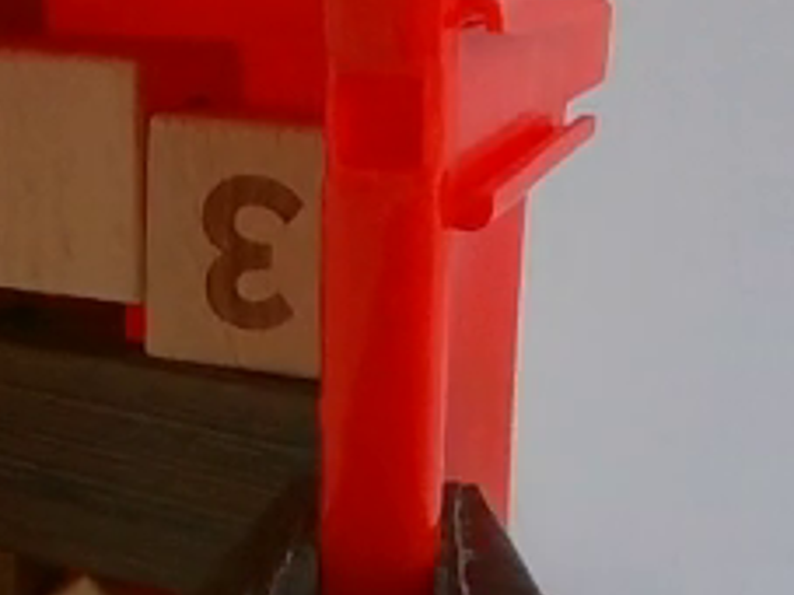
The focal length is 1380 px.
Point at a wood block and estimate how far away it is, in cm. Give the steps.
Pixel: (40, 169)
Edge pixels: (34, 50), (34, 292)
Apparent span = 292 − 50 = 242 px
Real span ≈ 2.9 cm
Distance from the camera = focal length × real span ÷ apparent span = 1380 × 2.9 ÷ 242 = 16.5 cm
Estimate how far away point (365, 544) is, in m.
0.117
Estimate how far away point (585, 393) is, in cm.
65.6
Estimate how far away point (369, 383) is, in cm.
11.2
